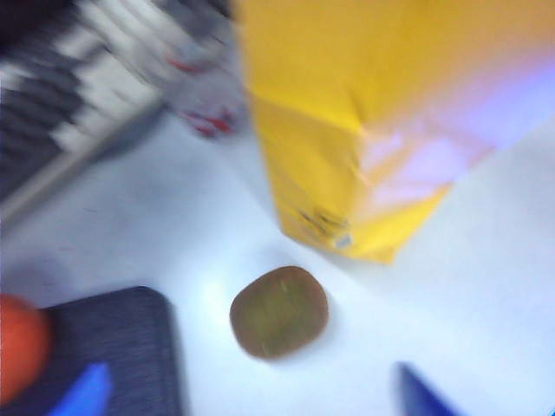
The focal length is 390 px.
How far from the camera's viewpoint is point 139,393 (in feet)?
0.94

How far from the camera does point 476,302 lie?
0.996 feet

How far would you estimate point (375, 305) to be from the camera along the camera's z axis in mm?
312

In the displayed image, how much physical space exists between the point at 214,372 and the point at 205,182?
16.9cm

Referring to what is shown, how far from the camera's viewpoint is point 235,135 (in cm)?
39.3

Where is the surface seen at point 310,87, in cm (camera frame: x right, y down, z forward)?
(0.9, -4.1, 13.2)

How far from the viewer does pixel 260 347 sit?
27.0 centimetres

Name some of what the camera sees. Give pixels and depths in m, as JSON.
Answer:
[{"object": "bag", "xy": [373, 113], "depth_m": 0.131}, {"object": "kiwifruit", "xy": [279, 313], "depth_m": 0.274}]

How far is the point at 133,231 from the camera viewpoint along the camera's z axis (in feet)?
1.20

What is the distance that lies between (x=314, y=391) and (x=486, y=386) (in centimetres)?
12.2

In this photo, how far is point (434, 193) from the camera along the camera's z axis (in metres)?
0.19

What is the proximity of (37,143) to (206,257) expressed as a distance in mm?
194

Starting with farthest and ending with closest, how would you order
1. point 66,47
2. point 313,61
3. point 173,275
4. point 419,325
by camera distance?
point 66,47
point 173,275
point 419,325
point 313,61

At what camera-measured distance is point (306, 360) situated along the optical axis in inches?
11.93

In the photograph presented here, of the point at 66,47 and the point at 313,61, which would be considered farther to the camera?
the point at 66,47

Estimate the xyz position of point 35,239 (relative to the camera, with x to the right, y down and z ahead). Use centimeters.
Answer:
(-23.8, 2.9, 37.7)

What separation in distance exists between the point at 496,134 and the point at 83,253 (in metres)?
0.35

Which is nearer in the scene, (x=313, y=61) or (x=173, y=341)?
(x=313, y=61)
